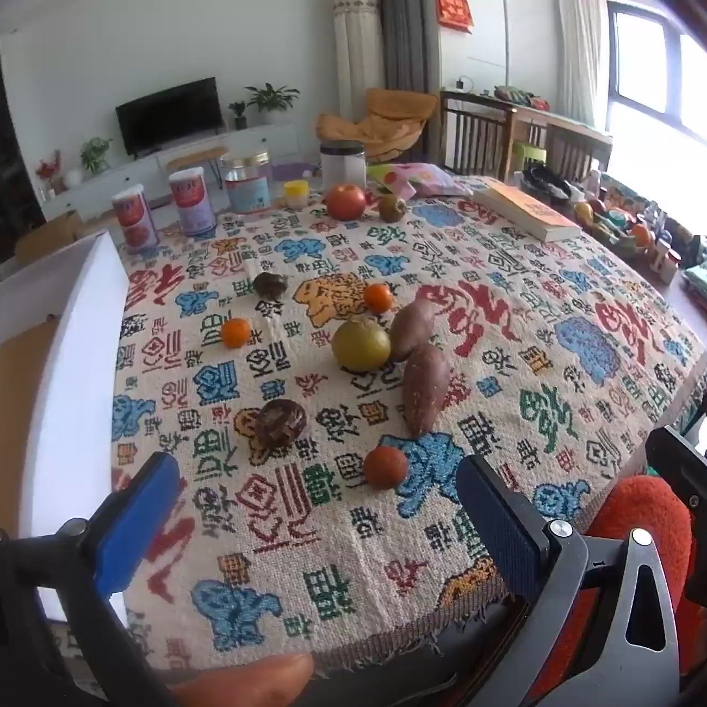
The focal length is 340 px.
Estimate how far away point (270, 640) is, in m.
0.163
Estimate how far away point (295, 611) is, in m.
0.179
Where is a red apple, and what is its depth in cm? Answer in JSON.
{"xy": [345, 199], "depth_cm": 51.4}
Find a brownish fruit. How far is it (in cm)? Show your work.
Position in the image: (387, 465)
Edge pixels: (363, 467), (408, 467)
Size in the image = 408 - 363 = 45 px
Actual size ≈ 3.2 cm
Depth = focal length * actual size / size in the image = 340 * 3.2 / 45 = 24.2 cm
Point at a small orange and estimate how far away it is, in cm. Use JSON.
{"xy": [236, 330], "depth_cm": 34.2}
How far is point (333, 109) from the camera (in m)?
2.414
